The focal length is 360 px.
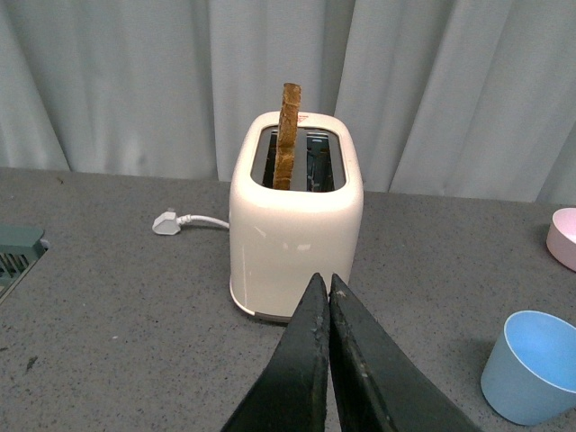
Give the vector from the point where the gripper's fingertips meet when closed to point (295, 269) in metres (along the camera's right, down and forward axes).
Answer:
(-0.002, 0.028, 0.247)

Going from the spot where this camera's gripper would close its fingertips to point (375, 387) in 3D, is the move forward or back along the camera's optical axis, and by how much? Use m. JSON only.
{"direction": "back", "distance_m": 0.040}

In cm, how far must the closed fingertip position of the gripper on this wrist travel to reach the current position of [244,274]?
27.3

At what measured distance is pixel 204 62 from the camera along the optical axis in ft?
1.808

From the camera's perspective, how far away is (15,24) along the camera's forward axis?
1.709ft

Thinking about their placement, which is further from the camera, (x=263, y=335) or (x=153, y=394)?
(x=263, y=335)

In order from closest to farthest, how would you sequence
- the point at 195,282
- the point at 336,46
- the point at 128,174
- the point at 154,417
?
the point at 154,417 < the point at 195,282 < the point at 336,46 < the point at 128,174

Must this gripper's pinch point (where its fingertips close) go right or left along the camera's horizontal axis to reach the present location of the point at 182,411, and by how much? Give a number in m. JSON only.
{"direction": "left", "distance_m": 0.107}

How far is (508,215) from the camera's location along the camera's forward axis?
0.614 metres

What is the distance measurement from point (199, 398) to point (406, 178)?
0.479 meters

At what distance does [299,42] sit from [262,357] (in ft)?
1.393

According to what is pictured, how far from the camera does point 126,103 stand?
1.942 ft

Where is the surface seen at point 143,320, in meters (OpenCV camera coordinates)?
(-0.162, 0.112, 0.402)

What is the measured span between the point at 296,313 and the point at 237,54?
0.527 metres

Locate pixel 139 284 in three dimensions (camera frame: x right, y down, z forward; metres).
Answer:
(-0.184, 0.079, 0.445)

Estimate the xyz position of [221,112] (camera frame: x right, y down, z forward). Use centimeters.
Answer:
(-10.7, -17.6, 58.4)

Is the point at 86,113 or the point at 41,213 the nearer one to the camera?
the point at 41,213

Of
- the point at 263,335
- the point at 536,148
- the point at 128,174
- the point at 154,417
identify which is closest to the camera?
the point at 154,417

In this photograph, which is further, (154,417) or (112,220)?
(112,220)

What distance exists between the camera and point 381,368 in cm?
6.5

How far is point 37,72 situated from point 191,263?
0.409m

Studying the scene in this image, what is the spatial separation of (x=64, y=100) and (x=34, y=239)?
9.88 inches

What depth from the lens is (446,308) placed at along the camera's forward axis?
1.445 ft

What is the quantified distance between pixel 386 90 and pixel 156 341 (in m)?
0.472

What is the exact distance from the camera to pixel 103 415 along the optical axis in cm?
31.9

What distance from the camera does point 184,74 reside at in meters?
0.552

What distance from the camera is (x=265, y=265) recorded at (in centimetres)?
34.9
